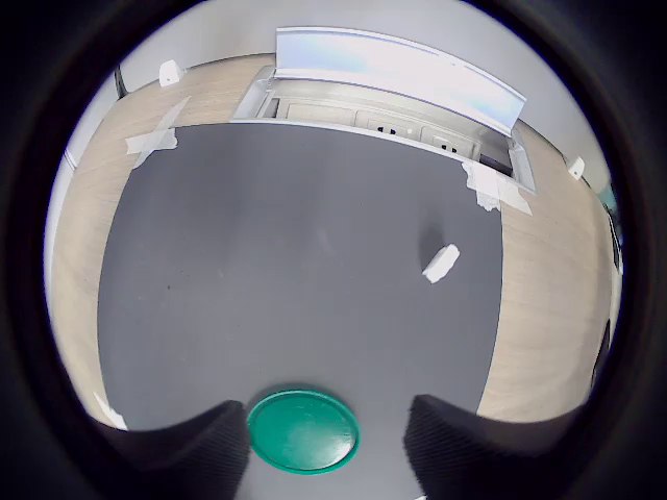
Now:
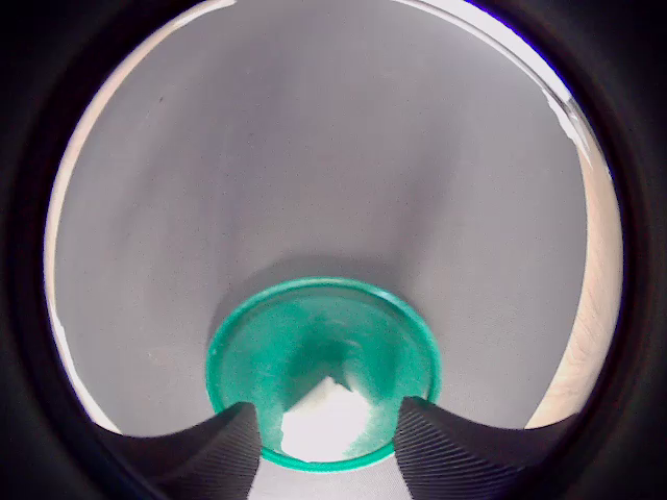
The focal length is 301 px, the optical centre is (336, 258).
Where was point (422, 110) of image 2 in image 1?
[326, 289]
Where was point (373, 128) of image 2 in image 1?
[299, 313]
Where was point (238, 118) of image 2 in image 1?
[227, 314]
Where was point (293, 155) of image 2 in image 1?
[262, 336]
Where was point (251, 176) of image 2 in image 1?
[245, 349]
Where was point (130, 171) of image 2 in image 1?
[171, 338]
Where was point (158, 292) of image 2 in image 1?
[214, 401]
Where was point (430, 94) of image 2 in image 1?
[332, 271]
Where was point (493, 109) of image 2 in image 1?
[384, 256]
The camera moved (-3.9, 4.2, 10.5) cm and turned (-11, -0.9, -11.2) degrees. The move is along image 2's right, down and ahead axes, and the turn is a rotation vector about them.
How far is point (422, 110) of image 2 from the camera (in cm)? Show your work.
Match in image 1: (326, 289)
Lens distortion: too large to triangulate
Depth ≈ 10.2 cm
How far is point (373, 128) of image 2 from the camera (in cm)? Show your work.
Match in image 1: (299, 313)
Lens distortion: too large to triangulate
Depth ≈ 10.0 cm
